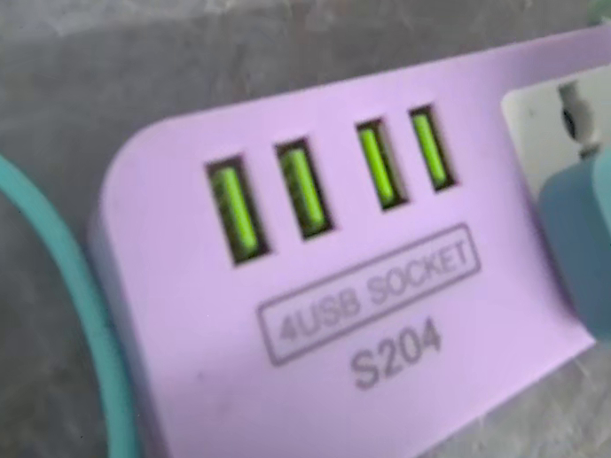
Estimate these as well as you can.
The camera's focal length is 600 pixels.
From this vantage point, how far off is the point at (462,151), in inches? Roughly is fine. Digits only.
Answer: 3
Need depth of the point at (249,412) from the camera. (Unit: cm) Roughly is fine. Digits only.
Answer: 7
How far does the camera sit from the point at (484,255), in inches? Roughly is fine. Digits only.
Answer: 3
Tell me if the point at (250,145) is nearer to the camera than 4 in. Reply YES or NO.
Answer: YES
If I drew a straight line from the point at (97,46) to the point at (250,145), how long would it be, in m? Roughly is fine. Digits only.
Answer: 0.04
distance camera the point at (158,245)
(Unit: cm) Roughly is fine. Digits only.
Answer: 7
